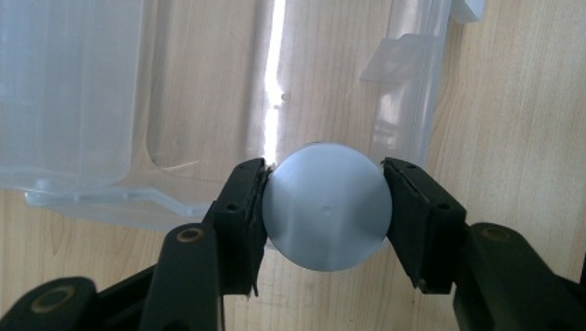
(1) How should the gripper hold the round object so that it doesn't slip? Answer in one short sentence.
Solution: Keep an even, steady squeeze from both opposite sides.
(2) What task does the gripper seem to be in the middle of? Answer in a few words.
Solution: Moving a held object at a container
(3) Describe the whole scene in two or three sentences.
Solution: A black two-fingered gripper holds a smooth, round, pale grey object between its fingertips. Below it is a clear plastic container on a light wood-grain surface, and a bright streak of reflected light shows on the container.
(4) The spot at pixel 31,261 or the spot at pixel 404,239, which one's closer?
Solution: The spot at pixel 404,239 is closest.
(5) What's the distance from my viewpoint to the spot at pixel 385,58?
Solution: About 22.1 cm from the camera.
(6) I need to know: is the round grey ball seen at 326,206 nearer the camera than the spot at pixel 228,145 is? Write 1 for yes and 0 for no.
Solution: 1
